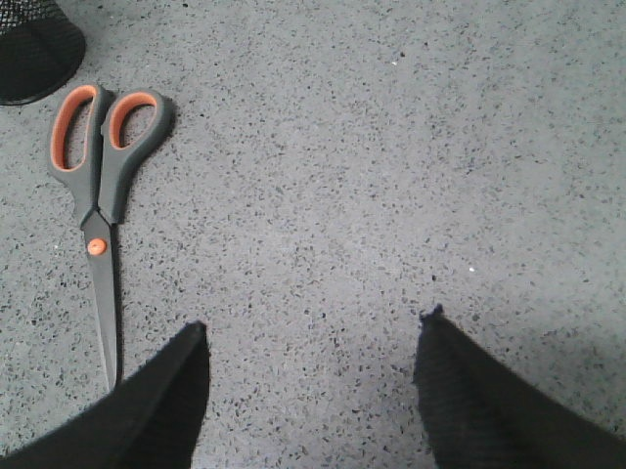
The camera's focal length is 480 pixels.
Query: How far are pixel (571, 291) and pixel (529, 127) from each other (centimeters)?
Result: 9.7 centimeters
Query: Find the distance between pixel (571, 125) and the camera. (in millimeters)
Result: 271 millimeters
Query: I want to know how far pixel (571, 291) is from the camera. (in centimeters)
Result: 23.2 centimeters
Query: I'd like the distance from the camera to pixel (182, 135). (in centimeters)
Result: 30.9 centimeters
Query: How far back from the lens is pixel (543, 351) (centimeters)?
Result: 22.2 centimeters
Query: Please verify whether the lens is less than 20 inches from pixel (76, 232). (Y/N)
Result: Y
